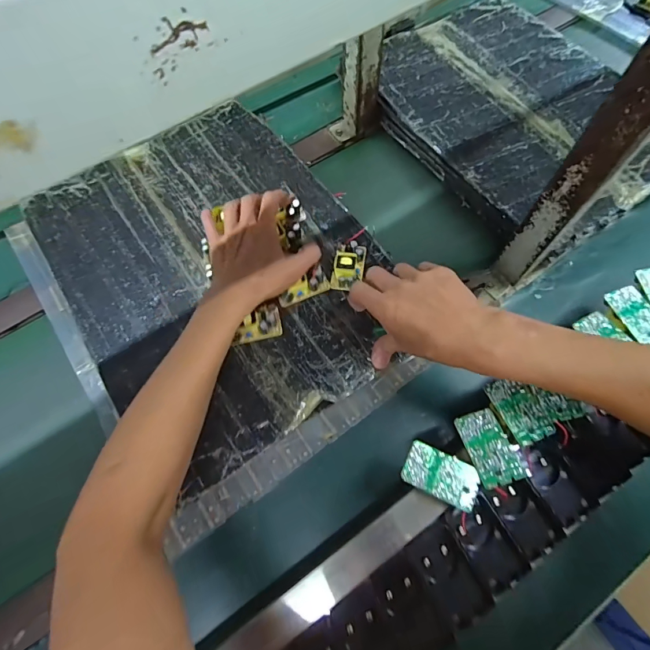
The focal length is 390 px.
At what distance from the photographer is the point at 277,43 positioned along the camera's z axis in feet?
0.389

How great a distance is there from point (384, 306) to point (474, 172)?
0.968ft

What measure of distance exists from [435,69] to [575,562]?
705 mm

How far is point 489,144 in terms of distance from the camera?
0.554m

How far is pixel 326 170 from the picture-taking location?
0.626 m

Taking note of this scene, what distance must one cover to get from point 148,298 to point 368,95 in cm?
43.0

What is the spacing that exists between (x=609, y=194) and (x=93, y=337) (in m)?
0.687

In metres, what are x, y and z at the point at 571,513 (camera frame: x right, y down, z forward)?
(0.226, 0.173, 0.355)

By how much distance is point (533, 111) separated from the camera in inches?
23.11

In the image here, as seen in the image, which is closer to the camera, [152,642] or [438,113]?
[152,642]

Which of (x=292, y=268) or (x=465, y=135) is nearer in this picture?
(x=292, y=268)

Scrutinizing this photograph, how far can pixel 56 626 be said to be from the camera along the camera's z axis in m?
0.246

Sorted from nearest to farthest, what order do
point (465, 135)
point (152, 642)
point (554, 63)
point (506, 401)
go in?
point (152, 642) → point (506, 401) → point (465, 135) → point (554, 63)

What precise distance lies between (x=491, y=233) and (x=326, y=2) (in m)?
0.470

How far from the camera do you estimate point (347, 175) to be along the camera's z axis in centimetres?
62.2

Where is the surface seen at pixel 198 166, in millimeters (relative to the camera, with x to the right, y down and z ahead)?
(-183, -229, 563)

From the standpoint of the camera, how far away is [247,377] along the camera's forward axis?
1.437 feet

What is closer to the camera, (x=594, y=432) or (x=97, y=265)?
(x=594, y=432)

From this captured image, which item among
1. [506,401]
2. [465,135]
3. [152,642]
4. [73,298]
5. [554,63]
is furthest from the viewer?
[554,63]

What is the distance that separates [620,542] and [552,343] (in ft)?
0.850

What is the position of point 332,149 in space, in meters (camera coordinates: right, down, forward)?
(0.012, -0.285, 0.630)

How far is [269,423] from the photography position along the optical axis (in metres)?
0.416

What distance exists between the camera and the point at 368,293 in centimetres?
39.4
